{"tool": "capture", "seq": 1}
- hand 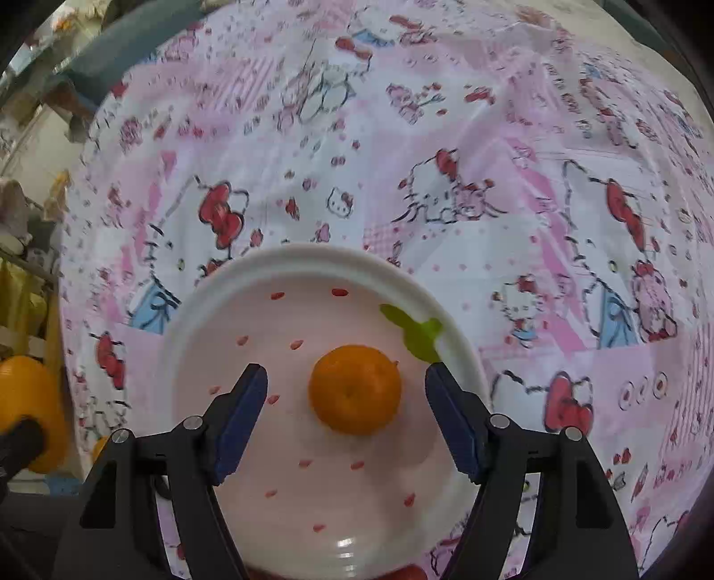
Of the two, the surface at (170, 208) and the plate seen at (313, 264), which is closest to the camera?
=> The plate seen at (313, 264), by the look of it.
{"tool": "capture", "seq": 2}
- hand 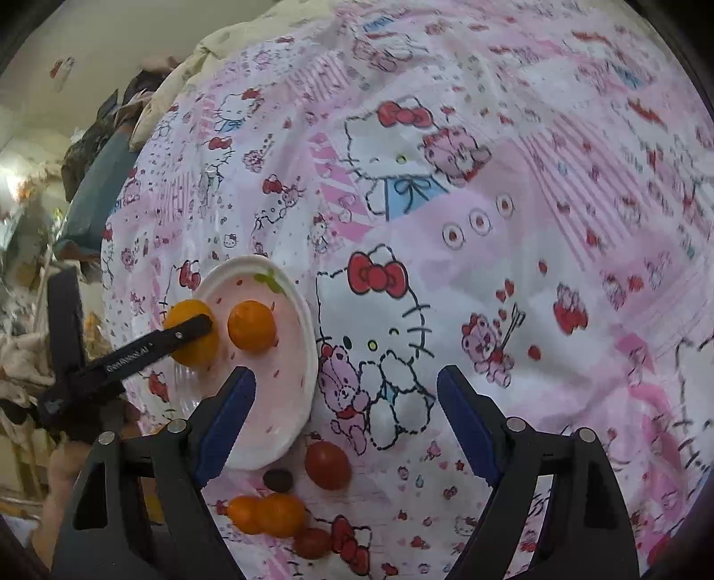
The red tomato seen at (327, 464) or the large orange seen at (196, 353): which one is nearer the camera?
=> It's the red tomato.
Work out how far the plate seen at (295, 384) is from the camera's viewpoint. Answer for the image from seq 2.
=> Close to 20.9 centimeters.
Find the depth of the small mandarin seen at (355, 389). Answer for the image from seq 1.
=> 11.6 centimeters or so.
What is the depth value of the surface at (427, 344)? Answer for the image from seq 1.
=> Estimated at 12.9 centimeters.
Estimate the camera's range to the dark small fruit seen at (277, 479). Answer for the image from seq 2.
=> 18.5 centimeters or so.
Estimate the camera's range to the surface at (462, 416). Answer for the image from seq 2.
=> That's 8.3 centimeters.
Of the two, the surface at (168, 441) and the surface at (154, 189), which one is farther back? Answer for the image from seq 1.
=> the surface at (154, 189)
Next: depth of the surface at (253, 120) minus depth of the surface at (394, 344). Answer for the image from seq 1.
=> The surface at (253, 120) is 6.4 centimeters farther back.
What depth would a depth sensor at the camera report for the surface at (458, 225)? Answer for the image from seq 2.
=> Depth: 17.0 centimeters.
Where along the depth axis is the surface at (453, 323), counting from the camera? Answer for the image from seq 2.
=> Estimated at 16.2 centimeters.
